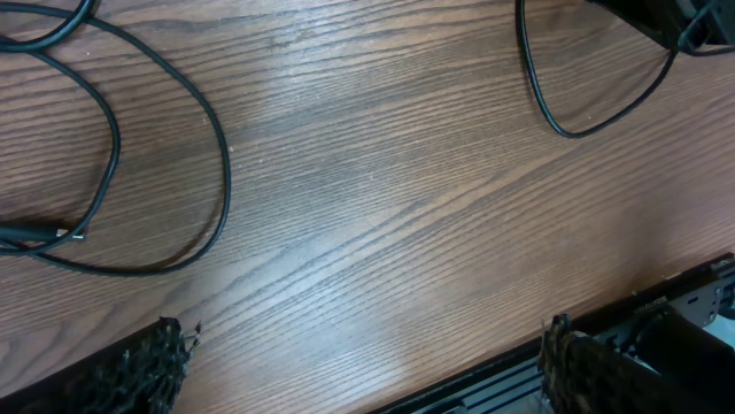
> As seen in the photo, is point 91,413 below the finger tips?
yes
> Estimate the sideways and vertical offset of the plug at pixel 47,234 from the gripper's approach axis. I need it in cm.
left: 18.7 centimetres and down: 3.6 centimetres
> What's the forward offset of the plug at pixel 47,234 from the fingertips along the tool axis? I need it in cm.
~11.5 centimetres
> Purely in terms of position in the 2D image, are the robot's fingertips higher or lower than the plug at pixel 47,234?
lower
